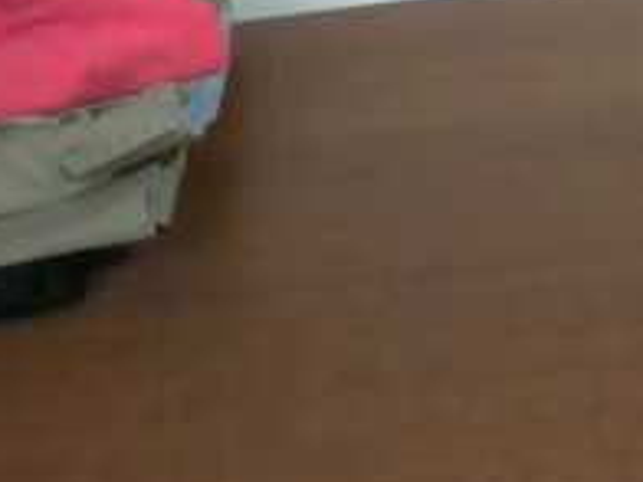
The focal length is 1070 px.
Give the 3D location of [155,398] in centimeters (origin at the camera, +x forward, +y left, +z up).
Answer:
(38.0, 5.5, -5.2)

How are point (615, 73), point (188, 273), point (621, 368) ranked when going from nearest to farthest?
point (621, 368), point (188, 273), point (615, 73)

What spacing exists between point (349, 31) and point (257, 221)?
183 millimetres

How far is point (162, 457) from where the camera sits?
357 mm

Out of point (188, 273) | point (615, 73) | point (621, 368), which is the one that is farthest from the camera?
point (615, 73)

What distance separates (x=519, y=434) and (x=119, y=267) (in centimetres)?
19.2

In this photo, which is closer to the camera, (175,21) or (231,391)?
(231,391)

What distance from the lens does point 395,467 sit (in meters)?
0.332

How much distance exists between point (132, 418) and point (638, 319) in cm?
17.4

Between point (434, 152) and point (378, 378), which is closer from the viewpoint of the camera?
point (378, 378)

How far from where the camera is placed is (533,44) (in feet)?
1.773

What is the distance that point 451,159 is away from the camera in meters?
0.466

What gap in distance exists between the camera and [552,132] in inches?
18.42

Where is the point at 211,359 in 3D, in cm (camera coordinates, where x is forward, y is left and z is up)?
(39.2, 3.7, -4.1)

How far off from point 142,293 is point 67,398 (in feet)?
0.187

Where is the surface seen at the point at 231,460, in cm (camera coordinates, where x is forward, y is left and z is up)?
(34.9, 2.7, -6.8)

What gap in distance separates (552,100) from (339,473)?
0.233m

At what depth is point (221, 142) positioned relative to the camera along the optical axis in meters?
0.521

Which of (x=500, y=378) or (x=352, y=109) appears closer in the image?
(x=500, y=378)

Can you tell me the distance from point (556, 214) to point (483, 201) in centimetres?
3.2

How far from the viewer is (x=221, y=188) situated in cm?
48.6

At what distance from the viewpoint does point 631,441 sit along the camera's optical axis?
31.9cm

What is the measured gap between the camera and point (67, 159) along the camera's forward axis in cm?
43.0
